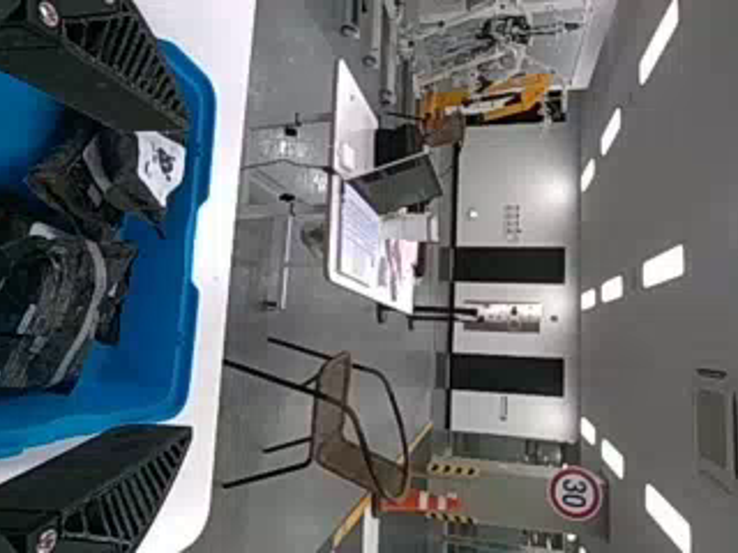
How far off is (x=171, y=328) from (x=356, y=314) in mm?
3641

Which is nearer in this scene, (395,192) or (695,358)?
(395,192)

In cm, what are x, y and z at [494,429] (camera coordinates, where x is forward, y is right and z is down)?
(921.5, 232.3, 283.4)

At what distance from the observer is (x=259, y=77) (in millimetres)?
2398

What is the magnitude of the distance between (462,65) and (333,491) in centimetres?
418.7

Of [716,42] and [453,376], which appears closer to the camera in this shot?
[716,42]

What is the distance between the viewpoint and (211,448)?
0.639m

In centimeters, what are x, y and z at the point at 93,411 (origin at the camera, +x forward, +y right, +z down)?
(37.7, -20.7, 10.1)

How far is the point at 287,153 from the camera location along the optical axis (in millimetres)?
2703

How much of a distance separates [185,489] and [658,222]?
5637 mm

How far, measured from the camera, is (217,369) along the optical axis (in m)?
0.653

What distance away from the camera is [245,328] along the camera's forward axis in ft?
7.498

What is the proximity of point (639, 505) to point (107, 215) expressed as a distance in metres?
6.612

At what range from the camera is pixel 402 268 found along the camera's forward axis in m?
2.023

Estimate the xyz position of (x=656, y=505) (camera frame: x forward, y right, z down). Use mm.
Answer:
(4912, 2859, 2287)

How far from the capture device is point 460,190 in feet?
28.846

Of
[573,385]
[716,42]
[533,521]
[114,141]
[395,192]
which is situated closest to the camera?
[114,141]

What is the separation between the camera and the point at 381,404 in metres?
5.261

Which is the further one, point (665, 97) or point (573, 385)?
point (573, 385)

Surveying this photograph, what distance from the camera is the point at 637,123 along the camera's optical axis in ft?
19.305

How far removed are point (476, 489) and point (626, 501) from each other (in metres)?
2.151

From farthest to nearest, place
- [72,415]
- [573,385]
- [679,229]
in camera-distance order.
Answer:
[573,385], [679,229], [72,415]

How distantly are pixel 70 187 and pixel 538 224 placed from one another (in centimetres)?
882.9
